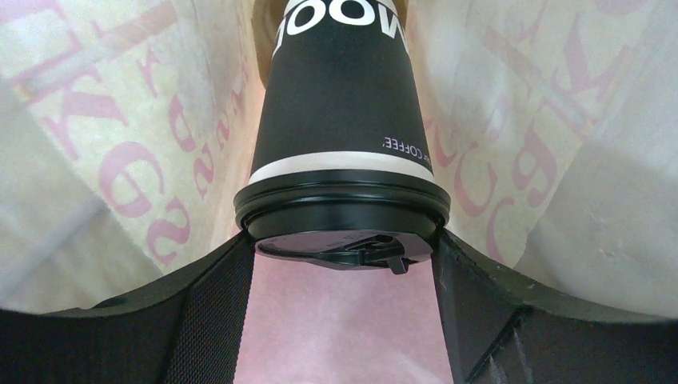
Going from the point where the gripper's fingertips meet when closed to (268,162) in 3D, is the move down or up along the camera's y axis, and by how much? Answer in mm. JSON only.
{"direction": "up", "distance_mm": 30}

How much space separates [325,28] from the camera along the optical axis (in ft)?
0.495

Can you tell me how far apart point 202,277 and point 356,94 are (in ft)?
0.275

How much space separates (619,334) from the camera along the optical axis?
47 millimetres

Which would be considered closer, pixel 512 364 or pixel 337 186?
pixel 512 364

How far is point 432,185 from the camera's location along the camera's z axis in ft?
0.401

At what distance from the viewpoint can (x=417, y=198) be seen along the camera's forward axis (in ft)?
0.382

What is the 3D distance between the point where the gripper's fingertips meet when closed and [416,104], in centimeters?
6.6

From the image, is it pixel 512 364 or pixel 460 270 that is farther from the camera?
pixel 460 270

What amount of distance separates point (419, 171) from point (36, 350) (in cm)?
10.9

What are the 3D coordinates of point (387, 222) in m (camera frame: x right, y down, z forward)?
(0.014, 0.010, 0.112)

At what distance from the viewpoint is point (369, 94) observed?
134 millimetres

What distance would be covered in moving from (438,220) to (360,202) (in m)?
0.035

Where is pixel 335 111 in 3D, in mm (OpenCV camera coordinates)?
(-3, -30, 128)

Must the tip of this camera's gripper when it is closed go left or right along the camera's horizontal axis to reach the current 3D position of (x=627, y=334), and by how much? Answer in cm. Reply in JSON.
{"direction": "right", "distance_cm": 3.8}

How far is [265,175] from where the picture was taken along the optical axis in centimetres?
12.2

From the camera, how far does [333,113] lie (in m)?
0.127

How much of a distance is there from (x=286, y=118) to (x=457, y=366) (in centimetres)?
10.5

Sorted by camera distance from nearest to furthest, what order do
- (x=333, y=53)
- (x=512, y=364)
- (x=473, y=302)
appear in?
1. (x=512, y=364)
2. (x=473, y=302)
3. (x=333, y=53)

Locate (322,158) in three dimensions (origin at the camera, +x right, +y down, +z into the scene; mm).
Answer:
(-7, -11, 117)

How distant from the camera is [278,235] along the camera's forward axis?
113mm

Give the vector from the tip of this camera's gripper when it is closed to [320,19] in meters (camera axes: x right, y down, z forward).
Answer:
(-0.011, -0.096, 0.005)

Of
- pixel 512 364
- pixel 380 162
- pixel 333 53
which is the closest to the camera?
pixel 512 364

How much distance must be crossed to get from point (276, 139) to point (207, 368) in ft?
0.255

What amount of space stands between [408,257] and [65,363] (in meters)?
0.113

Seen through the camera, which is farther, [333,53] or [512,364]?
[333,53]

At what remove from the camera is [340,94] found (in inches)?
5.20
